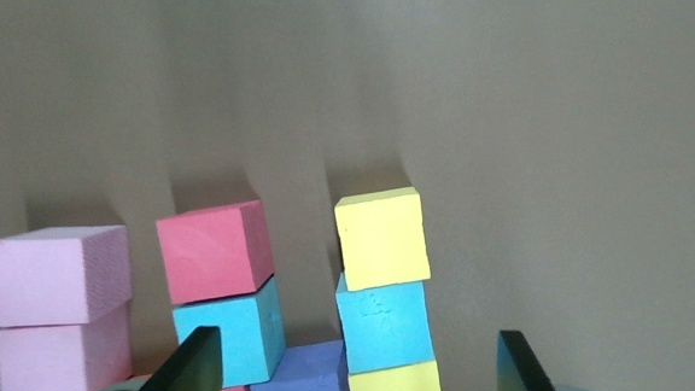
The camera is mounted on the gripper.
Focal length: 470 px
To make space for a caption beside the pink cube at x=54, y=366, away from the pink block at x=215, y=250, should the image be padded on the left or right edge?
Left

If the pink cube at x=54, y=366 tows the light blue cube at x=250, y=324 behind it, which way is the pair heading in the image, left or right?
Left

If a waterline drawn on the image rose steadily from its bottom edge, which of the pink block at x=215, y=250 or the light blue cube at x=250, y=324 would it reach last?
The pink block

